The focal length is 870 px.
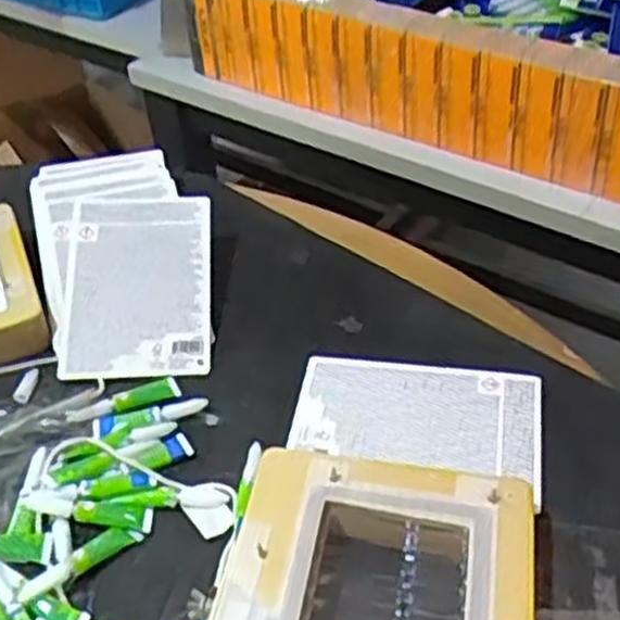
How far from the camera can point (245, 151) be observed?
100.7 cm

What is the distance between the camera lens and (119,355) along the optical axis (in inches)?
26.18

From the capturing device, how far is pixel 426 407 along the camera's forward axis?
2.034ft

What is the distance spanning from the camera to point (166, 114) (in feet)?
3.493

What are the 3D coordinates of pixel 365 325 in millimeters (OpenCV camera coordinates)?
(44, 12, 692)

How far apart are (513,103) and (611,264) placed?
0.170m

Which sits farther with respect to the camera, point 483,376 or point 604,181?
point 604,181

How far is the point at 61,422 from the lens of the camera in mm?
627

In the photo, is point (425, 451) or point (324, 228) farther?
point (324, 228)

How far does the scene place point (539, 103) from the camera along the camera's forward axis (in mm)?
777

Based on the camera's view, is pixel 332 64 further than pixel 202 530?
Yes

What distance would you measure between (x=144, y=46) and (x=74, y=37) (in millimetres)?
151

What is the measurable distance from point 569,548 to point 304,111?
0.555 meters

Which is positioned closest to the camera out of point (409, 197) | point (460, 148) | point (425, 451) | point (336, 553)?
point (336, 553)

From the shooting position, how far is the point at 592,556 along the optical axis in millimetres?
536

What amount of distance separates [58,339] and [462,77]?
42.5 centimetres

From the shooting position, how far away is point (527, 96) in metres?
0.775

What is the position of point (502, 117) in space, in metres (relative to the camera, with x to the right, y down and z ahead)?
(0.178, -0.178, 0.801)

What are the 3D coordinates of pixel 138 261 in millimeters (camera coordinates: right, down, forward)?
(-141, -40, 709)

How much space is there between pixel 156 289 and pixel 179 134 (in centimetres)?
42.1

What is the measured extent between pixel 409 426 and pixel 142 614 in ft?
0.701

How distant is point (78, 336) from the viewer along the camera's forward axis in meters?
0.670

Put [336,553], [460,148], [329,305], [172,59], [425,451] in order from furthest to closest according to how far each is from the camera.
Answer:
[172,59]
[460,148]
[329,305]
[425,451]
[336,553]
